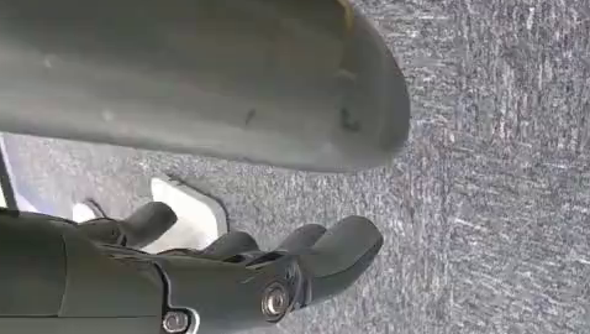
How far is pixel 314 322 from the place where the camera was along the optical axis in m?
1.049

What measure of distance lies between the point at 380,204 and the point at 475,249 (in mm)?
149

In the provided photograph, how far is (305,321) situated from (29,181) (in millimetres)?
1676

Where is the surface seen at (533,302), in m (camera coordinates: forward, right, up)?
(0.698, 0.287, -0.164)

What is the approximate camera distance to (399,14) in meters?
0.681

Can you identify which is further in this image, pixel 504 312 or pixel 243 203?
pixel 243 203

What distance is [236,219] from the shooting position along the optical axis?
3.696ft

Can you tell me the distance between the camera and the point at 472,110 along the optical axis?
66.1cm

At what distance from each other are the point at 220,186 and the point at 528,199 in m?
0.639

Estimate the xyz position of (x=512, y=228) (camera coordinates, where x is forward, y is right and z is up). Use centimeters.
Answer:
(68.1, 25.8, -7.2)

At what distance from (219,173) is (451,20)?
616mm

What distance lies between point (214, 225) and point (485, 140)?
66.6 cm

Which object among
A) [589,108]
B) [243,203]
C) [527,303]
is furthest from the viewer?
[243,203]

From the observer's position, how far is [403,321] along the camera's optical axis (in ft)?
2.877

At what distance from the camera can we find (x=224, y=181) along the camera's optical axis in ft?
3.644

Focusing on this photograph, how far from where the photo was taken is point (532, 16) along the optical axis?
57.4 centimetres

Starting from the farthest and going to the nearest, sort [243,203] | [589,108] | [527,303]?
[243,203]
[527,303]
[589,108]

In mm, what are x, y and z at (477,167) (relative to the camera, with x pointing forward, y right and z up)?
(684, 218, 0)

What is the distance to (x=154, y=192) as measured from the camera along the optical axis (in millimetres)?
1328

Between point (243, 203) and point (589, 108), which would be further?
point (243, 203)

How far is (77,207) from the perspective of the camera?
1.870m

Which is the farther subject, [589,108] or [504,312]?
[504,312]

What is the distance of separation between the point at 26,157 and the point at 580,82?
213.2cm
